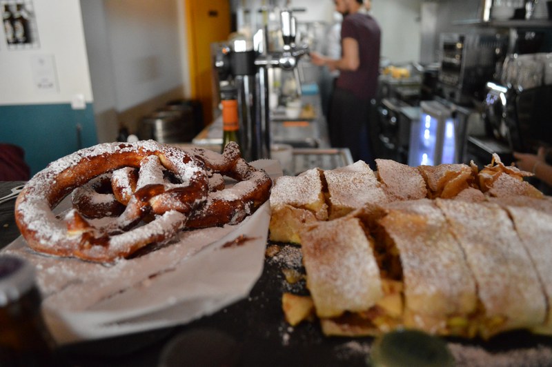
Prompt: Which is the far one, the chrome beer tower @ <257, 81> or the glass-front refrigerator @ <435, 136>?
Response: The glass-front refrigerator

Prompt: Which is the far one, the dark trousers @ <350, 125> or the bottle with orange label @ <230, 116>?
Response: The dark trousers

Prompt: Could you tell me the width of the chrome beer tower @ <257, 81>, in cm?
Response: 25.4cm

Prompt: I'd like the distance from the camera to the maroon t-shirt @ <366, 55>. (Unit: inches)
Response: 135.1in

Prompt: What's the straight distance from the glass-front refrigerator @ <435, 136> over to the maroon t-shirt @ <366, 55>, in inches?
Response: 26.3in

